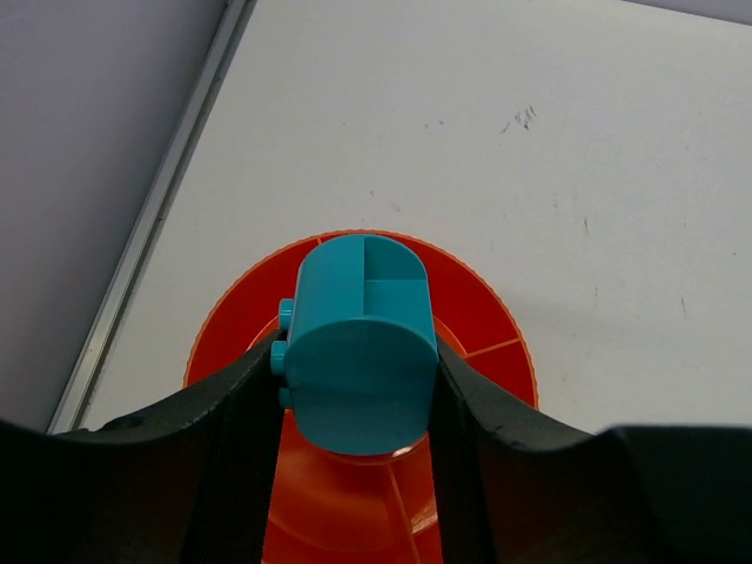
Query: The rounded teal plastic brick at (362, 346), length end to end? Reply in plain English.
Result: I'd guess 6 centimeters.
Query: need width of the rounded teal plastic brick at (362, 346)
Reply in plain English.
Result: I'd say 4 centimeters.
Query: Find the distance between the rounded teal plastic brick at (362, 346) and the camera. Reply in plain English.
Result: 11 centimeters, roughly.
